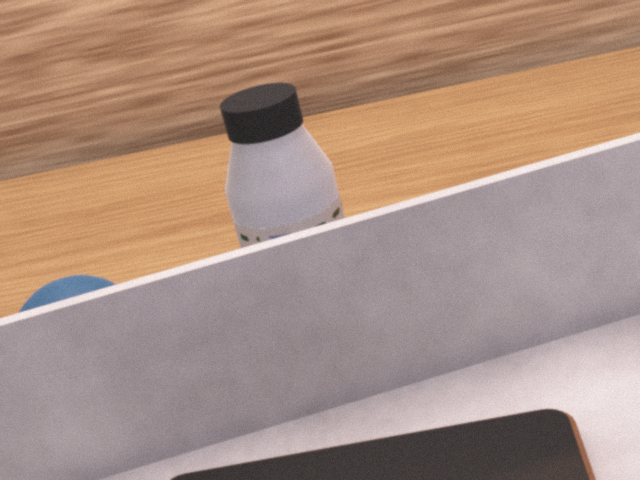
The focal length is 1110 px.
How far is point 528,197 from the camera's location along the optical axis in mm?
403

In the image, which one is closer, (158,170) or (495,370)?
(495,370)

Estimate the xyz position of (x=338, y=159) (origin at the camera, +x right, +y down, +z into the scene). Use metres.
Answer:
(0.011, -0.048, 0.657)

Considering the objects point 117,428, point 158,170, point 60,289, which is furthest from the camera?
point 158,170

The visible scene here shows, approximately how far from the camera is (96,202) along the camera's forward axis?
68.3cm

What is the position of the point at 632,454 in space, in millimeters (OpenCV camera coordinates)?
(101, 70, 360)

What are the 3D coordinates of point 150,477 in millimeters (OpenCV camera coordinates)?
(-62, 87, 408)

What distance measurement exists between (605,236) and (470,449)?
0.337 ft

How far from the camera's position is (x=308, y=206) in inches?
16.68

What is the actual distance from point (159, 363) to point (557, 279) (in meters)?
0.151

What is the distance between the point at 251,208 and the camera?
424 mm

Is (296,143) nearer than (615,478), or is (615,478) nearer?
(615,478)

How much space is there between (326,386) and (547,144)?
0.251 m

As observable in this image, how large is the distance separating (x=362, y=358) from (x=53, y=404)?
114mm

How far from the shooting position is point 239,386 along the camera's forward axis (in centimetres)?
41.0

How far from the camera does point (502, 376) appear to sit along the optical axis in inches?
16.36

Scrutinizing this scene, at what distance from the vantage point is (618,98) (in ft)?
2.117

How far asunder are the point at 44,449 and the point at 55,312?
0.183 feet

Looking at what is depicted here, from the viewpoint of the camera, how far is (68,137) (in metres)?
0.769

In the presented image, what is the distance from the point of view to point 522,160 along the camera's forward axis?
23.48 inches

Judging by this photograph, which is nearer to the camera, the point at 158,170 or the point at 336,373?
the point at 336,373

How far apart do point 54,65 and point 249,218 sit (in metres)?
0.370

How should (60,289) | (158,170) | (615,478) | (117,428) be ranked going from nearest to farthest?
(615,478) < (117,428) < (60,289) < (158,170)
